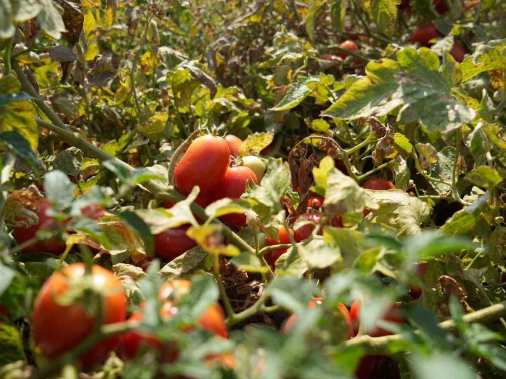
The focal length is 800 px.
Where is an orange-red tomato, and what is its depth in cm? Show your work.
Pixel: (76, 316)
Edges: (40, 349), (112, 273)
Size in the image = √((112 − 40)² + (349 − 273)²) = 105 px
Real size ≈ 6.3 cm
Distance = focal length × real size / size in the image = 800 × 6.3 / 105 = 48.0 cm
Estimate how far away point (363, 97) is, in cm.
66.9
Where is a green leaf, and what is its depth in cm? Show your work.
Pixel: (404, 92)
Edges: (331, 105), (473, 111)
Size in the image = √((473 − 331)² + (111 − 105)²) = 142 px
Real size ≈ 11.5 cm
Distance = focal length × real size / size in the image = 800 × 11.5 / 142 = 64.8 cm
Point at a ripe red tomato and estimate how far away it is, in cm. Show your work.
Pixel: (169, 312)
Edges: (120, 343), (217, 304)
Size in the image = √((217 − 120)² + (343 − 304)²) = 105 px
Real size ≈ 6.7 cm
Distance = focal length × real size / size in the image = 800 × 6.7 / 105 = 51.0 cm
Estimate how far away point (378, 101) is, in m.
0.66
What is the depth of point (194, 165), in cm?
73.7
